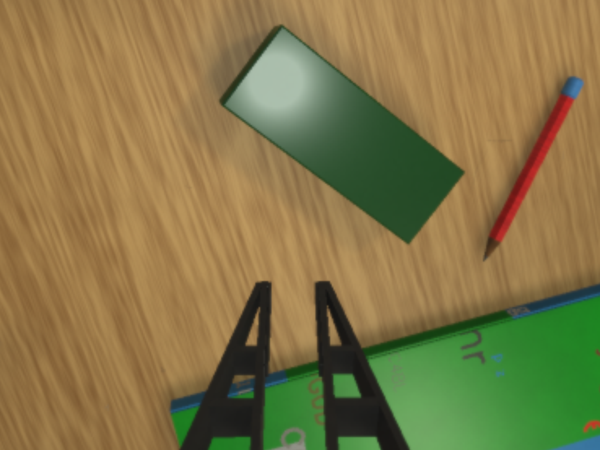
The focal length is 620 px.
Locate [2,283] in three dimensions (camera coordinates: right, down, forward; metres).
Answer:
(-0.123, 0.024, 0.257)

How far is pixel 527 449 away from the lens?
1.030 ft

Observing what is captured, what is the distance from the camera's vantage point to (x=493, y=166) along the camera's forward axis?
0.280m

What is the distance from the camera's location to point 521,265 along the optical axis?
29.7cm

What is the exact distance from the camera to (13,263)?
10.06 inches

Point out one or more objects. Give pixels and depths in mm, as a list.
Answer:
- block (340, 134): 239 mm
- book (493, 445): 310 mm
- pencil (534, 163): 276 mm

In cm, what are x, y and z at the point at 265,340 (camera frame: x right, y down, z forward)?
(-0.8, 2.7, 14.8)

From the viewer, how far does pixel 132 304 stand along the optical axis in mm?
269

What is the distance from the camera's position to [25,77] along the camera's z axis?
0.236 meters

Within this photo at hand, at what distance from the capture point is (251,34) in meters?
0.246

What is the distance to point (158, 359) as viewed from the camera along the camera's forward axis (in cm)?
27.8
